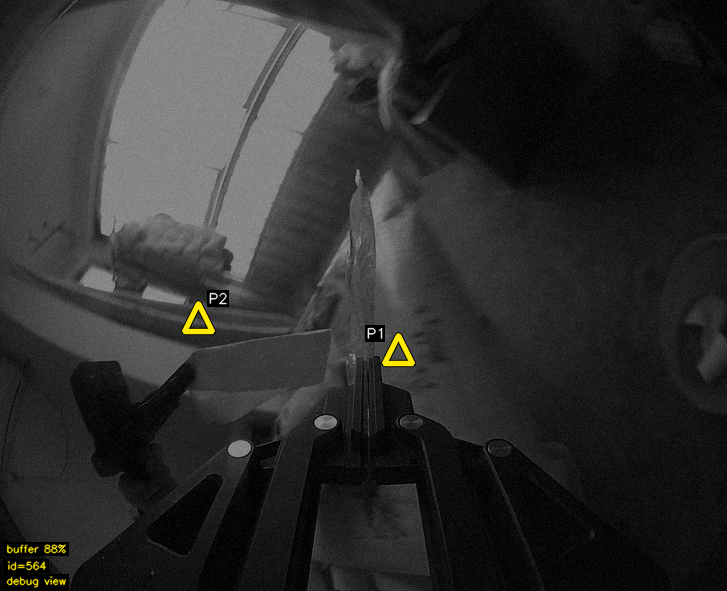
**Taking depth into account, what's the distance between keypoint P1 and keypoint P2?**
I'd say 1.55 m.

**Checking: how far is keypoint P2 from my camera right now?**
Maybe 1.47 m.

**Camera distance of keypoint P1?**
The depth is 0.36 m.

